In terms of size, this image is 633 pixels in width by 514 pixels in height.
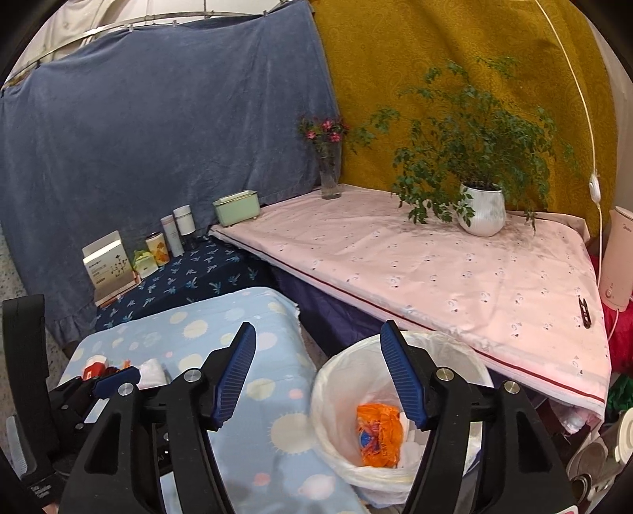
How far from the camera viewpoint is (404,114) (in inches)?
31.42

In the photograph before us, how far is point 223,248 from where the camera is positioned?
989mm

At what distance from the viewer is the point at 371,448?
1.221ft

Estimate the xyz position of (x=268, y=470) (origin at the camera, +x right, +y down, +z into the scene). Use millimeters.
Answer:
(-60, 246, 213)

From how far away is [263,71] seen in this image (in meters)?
0.91

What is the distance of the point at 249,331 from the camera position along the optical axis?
0.353ft

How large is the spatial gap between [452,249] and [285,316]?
1.421 feet

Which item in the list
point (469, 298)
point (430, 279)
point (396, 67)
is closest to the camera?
point (469, 298)

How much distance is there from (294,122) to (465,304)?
114.5 cm

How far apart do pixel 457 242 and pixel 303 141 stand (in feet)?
3.12

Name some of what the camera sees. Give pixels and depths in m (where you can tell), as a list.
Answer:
- crumpled orange wrapper (378, 435): 0.389 m
- white-lined trash bin (400, 415)

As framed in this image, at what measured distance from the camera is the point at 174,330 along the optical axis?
481 mm

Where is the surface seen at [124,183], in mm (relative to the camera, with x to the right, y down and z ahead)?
(-824, -349, 753)

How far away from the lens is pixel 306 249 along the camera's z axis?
642 millimetres

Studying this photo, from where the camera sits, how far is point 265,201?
122.2cm

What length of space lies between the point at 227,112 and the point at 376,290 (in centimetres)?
103.9

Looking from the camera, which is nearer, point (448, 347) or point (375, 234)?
point (448, 347)

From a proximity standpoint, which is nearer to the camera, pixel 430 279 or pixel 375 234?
pixel 430 279
